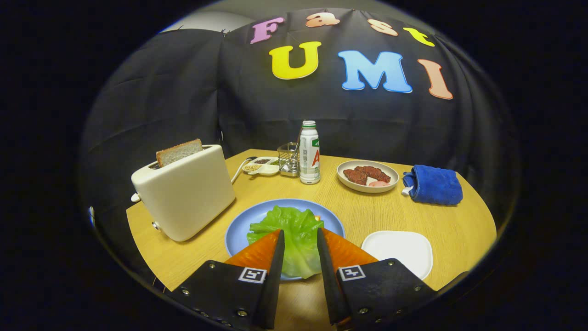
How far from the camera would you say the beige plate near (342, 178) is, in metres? Looks like 0.421 metres.
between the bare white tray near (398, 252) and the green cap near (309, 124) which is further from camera The farther one is the green cap.
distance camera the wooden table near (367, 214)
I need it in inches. It's roughly 11.7 inches from the lens.
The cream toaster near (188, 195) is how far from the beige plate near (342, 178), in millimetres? About 393 millimetres, straight-line.
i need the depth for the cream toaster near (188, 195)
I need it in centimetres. Roughly 21.2 centimetres.
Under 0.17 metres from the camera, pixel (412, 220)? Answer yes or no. No
